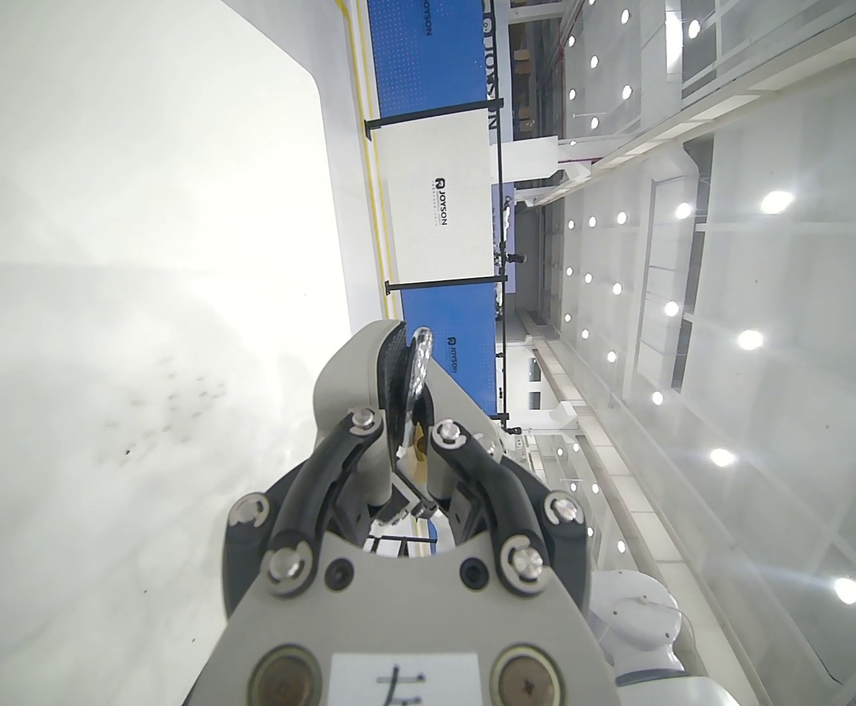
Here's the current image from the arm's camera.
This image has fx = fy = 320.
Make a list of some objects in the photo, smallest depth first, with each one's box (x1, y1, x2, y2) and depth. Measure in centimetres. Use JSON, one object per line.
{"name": "blue barrier panel", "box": [368, 0, 486, 118], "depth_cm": 230.9}
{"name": "white barrier panel", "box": [373, 110, 494, 282], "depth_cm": 264.0}
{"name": "blue barrier panel", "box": [400, 283, 497, 415], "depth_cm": 308.8}

